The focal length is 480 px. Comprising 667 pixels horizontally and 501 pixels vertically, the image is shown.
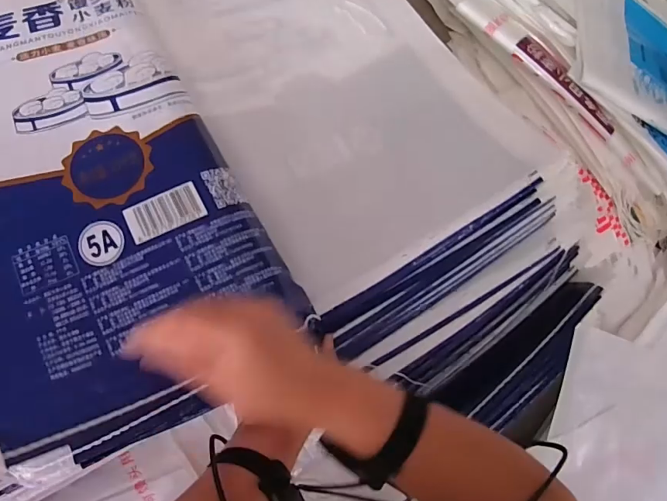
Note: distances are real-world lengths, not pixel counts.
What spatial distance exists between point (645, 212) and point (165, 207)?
38.22 inches

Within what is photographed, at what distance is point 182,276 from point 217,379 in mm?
156

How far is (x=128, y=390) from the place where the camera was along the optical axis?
376mm

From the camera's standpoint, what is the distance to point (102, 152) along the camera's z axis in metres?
0.459

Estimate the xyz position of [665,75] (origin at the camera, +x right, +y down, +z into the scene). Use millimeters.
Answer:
(742, -371, 813)

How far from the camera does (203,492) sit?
13.15 inches

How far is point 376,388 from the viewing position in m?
0.330

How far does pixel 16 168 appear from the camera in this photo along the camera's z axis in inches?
16.40

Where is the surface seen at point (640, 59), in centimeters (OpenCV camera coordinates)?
(65.7, -39.1, 79.6)

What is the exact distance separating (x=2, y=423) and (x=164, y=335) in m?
0.183

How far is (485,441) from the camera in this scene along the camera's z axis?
326mm

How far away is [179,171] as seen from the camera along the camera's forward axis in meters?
0.474

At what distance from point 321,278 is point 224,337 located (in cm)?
22.4

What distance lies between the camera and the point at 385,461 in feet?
1.179

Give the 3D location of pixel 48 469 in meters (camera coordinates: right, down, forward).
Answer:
(-0.270, 0.216, 0.366)

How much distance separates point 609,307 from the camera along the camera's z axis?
2.671ft
